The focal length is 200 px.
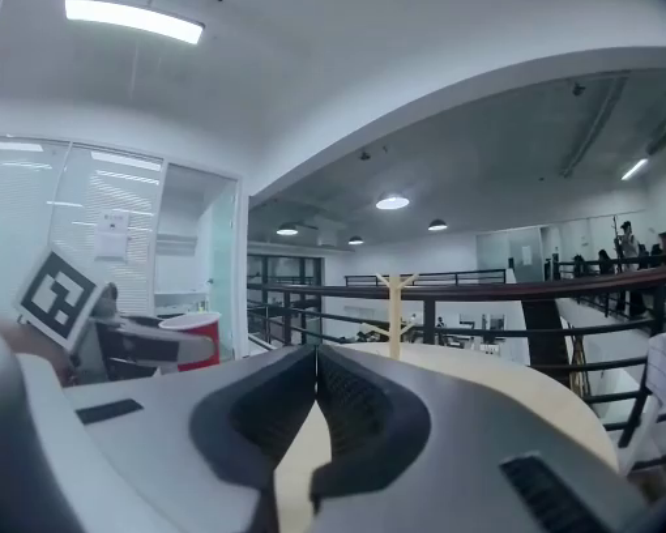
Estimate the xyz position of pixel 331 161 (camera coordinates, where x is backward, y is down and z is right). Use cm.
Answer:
(-157.9, -92.0, -1.0)

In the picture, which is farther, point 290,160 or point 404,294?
point 290,160

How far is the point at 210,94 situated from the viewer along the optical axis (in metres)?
1.641

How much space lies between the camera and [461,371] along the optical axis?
555 millimetres

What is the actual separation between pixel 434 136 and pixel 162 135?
373.4 cm

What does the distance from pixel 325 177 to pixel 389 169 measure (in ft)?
4.281

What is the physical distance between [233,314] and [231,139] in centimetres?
212.0

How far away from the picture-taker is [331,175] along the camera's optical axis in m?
3.733

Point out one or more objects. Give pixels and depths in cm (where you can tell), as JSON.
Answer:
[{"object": "red cup", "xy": [212, 333]}, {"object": "mug tree", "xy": [395, 311], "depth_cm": 38.1}]

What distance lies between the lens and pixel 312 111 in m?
1.496

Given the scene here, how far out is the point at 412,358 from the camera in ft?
2.336

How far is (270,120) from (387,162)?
2.243 metres

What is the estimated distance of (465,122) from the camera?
2215 mm

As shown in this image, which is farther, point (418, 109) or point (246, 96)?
point (246, 96)

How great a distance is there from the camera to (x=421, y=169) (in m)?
3.516

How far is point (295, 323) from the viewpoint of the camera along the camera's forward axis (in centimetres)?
659.0

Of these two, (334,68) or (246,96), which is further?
(246,96)

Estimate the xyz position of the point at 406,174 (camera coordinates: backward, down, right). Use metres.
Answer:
(-3.712, -1.888, 1.559)
